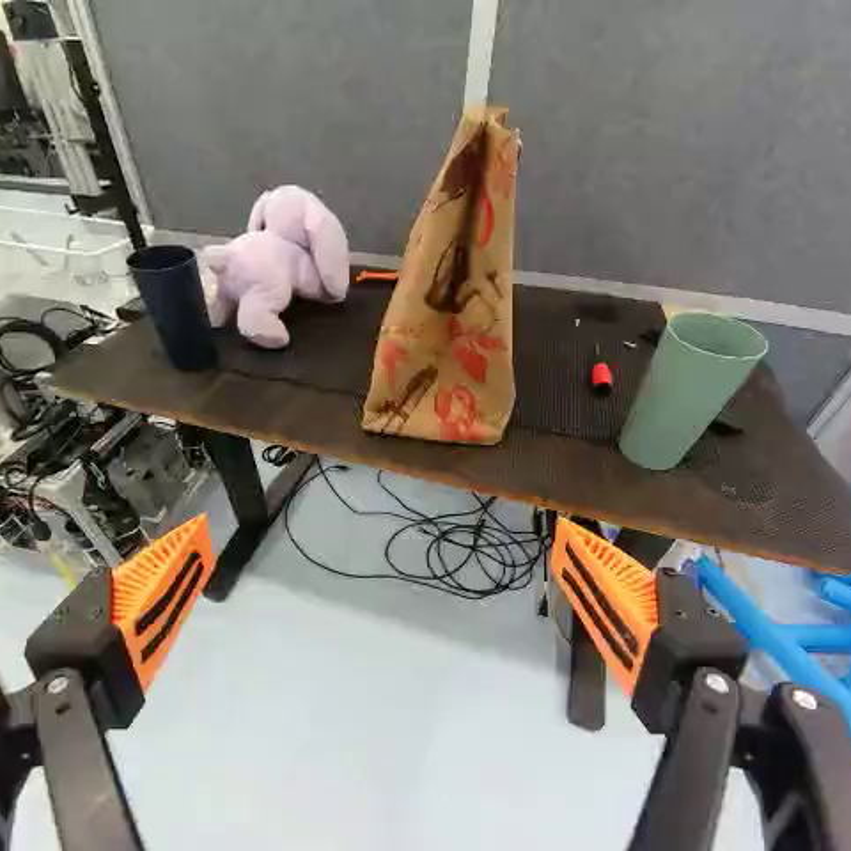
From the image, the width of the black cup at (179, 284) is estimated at 7.5 centimetres.
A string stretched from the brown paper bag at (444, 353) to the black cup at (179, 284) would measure 36.5 centimetres.
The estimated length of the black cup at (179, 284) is 17.6 centimetres.
